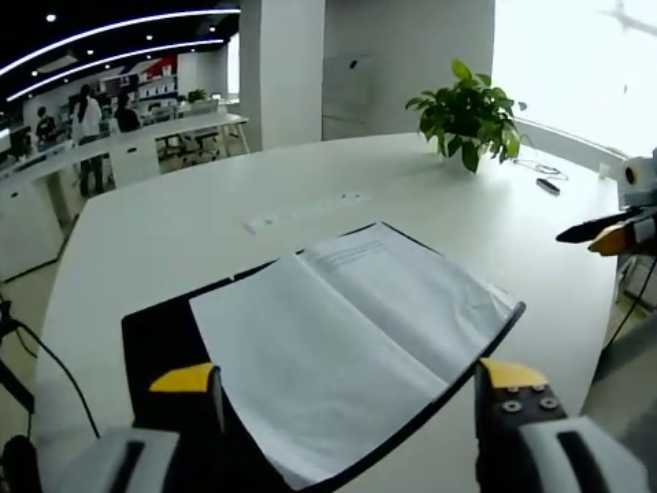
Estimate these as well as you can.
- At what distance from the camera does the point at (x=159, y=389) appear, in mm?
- ~79 millimetres
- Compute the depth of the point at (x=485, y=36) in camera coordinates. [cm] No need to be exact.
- ~175 centimetres
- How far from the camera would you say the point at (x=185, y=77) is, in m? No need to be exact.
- ~5.34 metres
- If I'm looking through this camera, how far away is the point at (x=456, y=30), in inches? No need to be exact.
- ~76 inches
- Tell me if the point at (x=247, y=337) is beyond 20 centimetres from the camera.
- yep
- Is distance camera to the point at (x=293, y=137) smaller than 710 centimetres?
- yep
